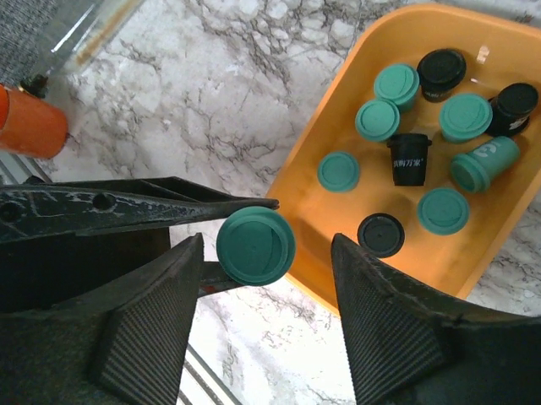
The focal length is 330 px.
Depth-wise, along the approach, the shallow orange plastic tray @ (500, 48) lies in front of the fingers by 17 cm.
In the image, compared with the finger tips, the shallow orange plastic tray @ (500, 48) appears higher.
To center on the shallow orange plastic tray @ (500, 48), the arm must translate right.
